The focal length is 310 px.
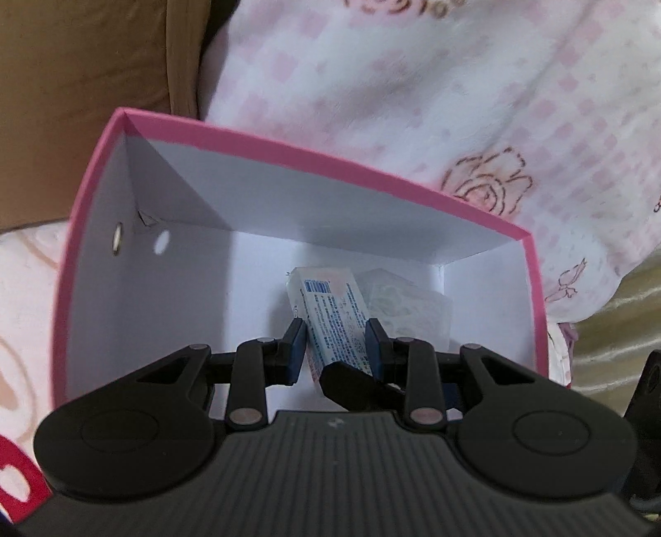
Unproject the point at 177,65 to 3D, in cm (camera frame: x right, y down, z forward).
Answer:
(-7.8, -9.5, 12.1)

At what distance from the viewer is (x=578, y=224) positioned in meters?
0.24

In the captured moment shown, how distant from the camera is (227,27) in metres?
0.13

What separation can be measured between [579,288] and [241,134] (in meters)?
0.41

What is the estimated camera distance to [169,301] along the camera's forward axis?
180mm

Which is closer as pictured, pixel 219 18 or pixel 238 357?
pixel 238 357

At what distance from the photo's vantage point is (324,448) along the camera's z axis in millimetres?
51

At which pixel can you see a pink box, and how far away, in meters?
[329,162], 0.134 meters

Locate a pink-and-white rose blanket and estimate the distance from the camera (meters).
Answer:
(413,83), 0.140 meters

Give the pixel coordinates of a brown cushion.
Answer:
[83, 103]

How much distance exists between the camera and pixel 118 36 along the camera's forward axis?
8.3 centimetres

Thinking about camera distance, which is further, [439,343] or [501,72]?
[439,343]

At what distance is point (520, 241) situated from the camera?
22.3cm

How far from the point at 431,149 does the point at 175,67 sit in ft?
0.49

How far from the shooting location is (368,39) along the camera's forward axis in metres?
0.12

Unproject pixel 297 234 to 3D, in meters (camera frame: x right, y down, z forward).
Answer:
(-0.025, -0.014, 0.219)

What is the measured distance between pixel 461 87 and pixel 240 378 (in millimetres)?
169

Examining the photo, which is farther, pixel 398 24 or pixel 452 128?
pixel 452 128

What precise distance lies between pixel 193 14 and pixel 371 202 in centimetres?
14.2

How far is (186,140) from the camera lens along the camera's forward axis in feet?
0.37
